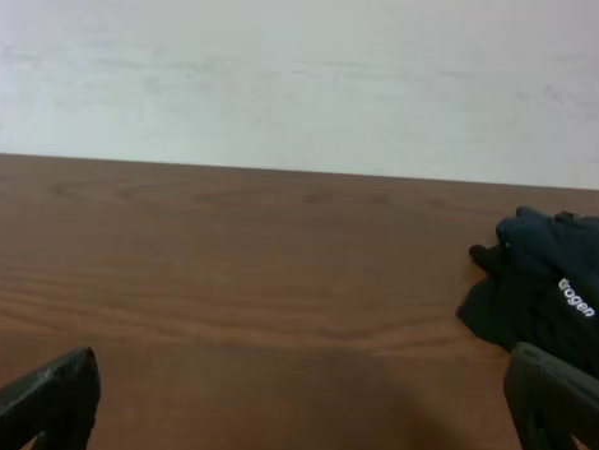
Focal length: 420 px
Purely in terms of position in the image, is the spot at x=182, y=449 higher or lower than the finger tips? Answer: lower
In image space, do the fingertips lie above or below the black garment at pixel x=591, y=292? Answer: below
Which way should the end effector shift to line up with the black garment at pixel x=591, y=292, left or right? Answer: right
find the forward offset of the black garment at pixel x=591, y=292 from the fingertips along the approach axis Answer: 198 millimetres
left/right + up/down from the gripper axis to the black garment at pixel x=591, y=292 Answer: right: 226 millimetres and down: 106 millimetres
